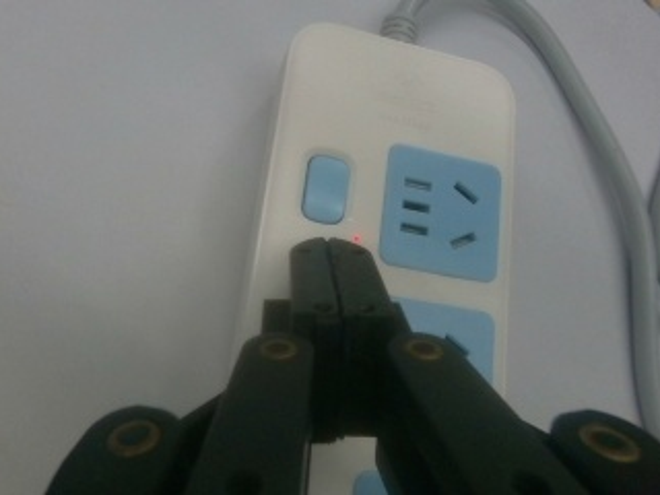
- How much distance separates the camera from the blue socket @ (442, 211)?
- about 0.127 metres
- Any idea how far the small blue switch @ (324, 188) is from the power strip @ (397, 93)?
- about 0.037 metres
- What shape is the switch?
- Rectangle with rounded corners
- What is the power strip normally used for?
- It is used to plug several electrical devices into one power source.
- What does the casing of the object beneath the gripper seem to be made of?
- Hard plastic
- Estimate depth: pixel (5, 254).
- about 0.120 metres
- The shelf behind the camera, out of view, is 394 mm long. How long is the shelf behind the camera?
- 394 mm
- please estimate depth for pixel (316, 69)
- about 0.127 metres
